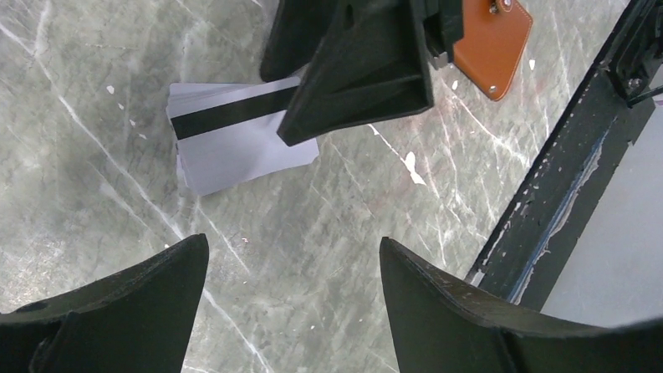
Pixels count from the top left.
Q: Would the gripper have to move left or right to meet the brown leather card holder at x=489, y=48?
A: right
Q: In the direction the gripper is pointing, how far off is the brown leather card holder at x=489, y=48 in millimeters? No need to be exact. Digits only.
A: 217
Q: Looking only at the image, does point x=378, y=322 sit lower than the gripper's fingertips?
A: yes
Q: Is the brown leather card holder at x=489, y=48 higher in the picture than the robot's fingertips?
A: yes
